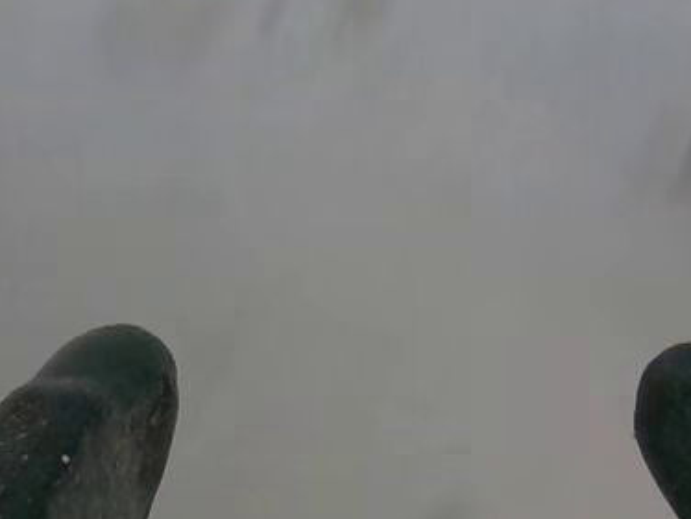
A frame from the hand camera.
camera range to point (x=690, y=497)	9 centimetres
straight-line distance point (x=664, y=74) to point (x=292, y=56)	15 centimetres
point (x=634, y=54) distance from lens	28 centimetres
point (x=664, y=74) camera depth	28 centimetres
distance camera to point (x=594, y=185)	30 centimetres
point (x=292, y=56) depth (from camera)	34 centimetres
